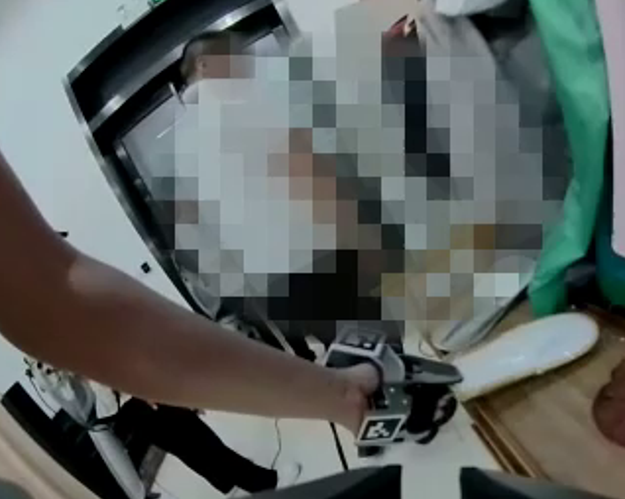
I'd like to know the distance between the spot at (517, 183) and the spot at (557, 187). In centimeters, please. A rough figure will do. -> 10
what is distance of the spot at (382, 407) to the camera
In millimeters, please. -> 308
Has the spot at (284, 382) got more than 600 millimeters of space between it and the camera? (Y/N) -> N.
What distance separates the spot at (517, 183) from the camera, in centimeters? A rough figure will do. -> 61
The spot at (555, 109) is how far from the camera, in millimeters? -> 510
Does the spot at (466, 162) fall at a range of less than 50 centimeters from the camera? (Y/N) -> N.
